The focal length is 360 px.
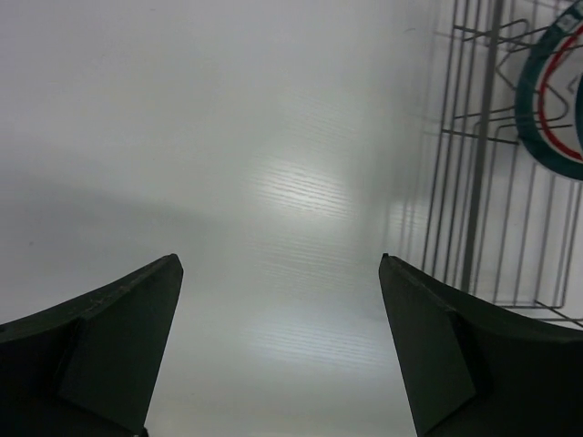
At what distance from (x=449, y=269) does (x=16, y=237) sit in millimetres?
433

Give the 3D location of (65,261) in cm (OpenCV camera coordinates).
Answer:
(-20.5, 3.8, 31.5)

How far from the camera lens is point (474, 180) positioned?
0.406 metres

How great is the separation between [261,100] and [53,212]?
0.213 meters

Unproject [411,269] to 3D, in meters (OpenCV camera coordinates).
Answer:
(0.039, 0.017, 0.120)

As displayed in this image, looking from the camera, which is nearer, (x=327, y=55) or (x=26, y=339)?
(x=26, y=339)

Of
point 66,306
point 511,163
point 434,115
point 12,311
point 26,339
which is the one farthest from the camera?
point 511,163

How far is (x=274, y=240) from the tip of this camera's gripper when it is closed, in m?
0.207

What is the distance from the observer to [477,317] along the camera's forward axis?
0.079 metres

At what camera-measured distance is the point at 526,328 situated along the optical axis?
0.069 m

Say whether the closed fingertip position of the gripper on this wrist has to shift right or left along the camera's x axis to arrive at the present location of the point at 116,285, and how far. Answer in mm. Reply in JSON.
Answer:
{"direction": "left", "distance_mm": 46}

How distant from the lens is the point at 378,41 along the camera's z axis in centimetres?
36.6

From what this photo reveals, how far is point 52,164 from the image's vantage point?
30.7 cm

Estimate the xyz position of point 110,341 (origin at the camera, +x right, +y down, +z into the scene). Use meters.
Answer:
(-0.048, 0.032, 0.092)

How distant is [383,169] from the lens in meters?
0.379

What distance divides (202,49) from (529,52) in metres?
0.367

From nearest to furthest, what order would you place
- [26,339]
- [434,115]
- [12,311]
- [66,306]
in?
1. [26,339]
2. [66,306]
3. [12,311]
4. [434,115]

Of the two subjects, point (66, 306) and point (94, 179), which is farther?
point (94, 179)

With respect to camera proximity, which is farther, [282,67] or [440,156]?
[440,156]

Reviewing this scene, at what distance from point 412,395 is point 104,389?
88mm

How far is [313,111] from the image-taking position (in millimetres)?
356

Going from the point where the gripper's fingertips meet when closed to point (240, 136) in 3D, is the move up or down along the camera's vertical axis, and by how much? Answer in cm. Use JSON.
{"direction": "up", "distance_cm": 9.8}

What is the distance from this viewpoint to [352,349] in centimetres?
38.9

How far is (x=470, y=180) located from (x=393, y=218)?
0.105 metres

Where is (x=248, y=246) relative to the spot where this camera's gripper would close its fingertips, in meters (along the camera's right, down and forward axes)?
(-0.039, 0.008, 0.201)

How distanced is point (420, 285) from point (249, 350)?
0.293m

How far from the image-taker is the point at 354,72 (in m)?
0.363
